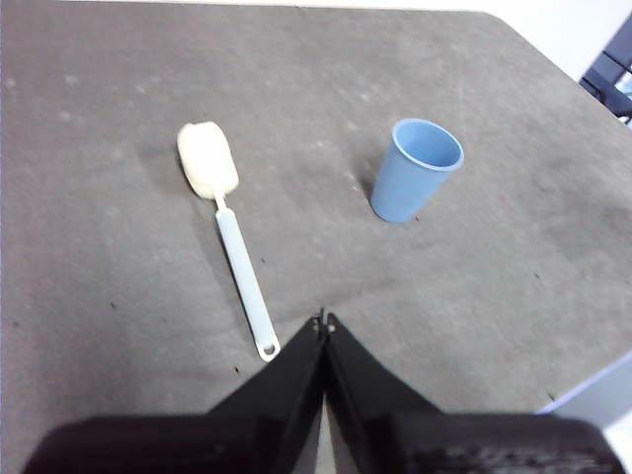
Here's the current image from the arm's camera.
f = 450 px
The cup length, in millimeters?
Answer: 120 mm
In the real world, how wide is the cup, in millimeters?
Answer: 70 mm
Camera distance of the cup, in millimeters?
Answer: 513 mm
